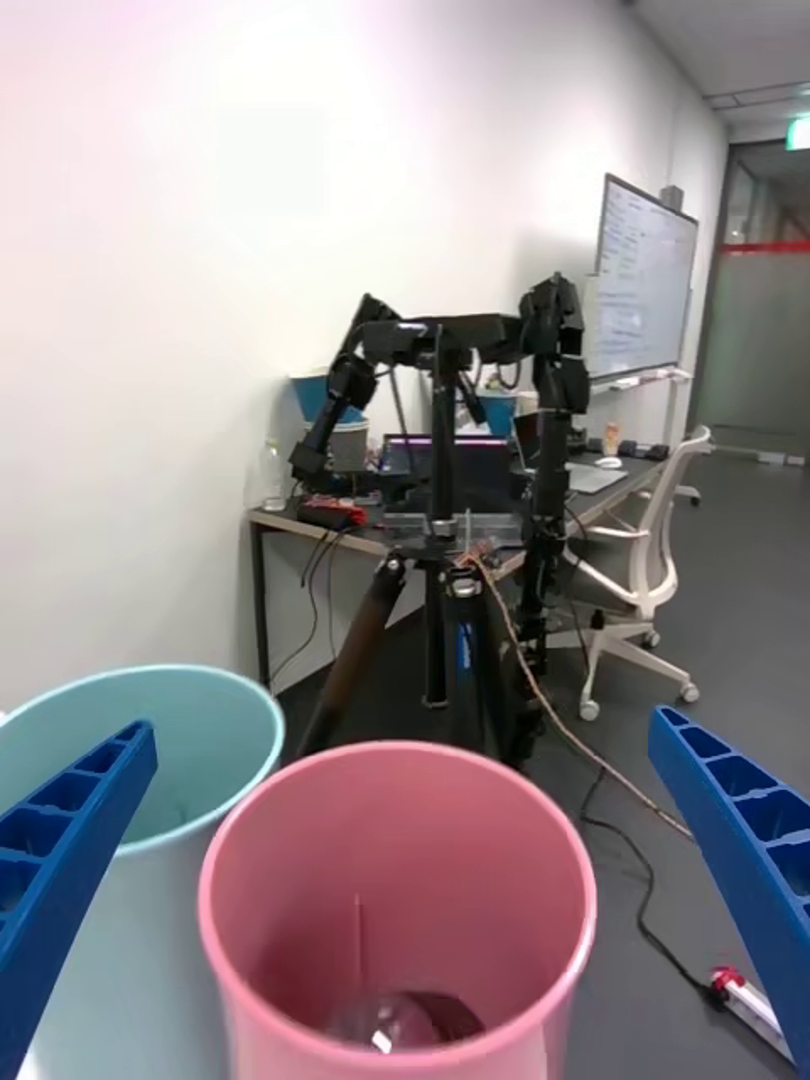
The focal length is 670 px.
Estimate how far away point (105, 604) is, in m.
1.611
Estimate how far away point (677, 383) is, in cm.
461.8
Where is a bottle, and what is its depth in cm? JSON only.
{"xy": [269, 478], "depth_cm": 193.1}
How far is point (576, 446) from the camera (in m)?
2.707
